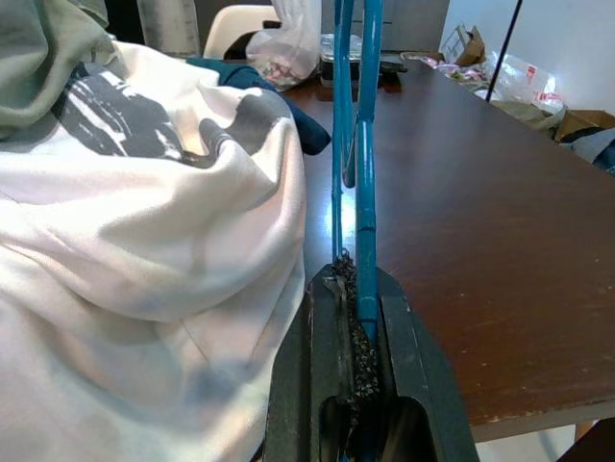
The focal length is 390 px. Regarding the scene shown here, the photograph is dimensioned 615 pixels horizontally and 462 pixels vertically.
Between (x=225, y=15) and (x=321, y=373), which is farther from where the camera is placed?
(x=225, y=15)

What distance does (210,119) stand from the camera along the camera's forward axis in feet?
0.575

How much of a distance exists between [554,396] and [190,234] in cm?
19.8

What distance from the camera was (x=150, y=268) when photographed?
111 mm

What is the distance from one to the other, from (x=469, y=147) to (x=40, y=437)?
1.565ft

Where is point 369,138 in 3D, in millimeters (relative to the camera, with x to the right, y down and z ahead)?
(15, -22, 93)

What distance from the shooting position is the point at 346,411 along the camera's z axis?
0.069 metres

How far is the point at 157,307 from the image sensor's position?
4.60 inches

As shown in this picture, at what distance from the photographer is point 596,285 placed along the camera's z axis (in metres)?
0.273

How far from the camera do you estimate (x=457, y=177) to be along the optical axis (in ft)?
1.304

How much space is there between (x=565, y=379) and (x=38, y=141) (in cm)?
27.1

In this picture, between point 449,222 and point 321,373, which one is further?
point 449,222

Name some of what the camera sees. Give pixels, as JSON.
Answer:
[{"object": "hanger", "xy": [357, 144]}]

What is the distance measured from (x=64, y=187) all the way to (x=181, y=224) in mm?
37

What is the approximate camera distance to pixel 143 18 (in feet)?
1.856

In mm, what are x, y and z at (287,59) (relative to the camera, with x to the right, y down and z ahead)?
(-32, -256, 584)

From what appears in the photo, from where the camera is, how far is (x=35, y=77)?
0.154 metres

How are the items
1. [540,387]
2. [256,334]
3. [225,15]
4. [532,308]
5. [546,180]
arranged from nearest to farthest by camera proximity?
[256,334], [540,387], [532,308], [546,180], [225,15]
